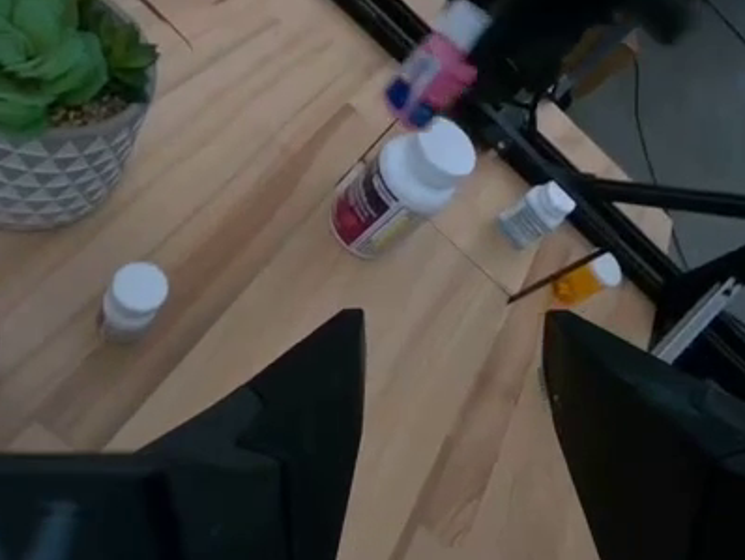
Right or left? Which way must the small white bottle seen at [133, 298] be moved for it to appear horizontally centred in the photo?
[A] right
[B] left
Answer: A
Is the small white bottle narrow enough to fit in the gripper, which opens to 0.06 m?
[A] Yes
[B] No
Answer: A
